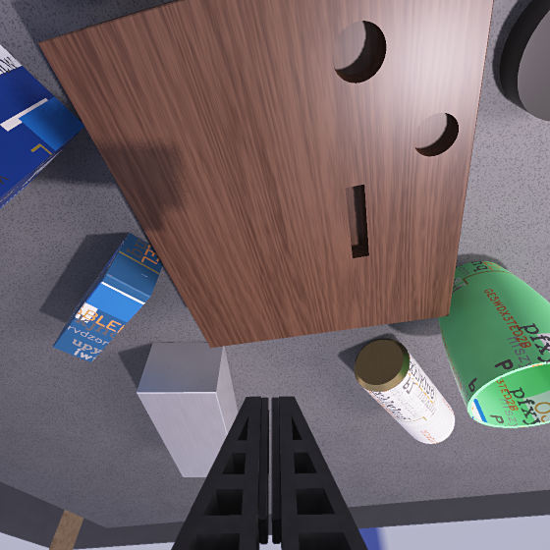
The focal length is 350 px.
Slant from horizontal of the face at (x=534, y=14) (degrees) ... 90
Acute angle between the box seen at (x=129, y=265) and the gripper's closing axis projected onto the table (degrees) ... 49
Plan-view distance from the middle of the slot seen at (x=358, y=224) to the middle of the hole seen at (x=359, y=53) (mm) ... 81
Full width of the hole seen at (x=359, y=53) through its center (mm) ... 21
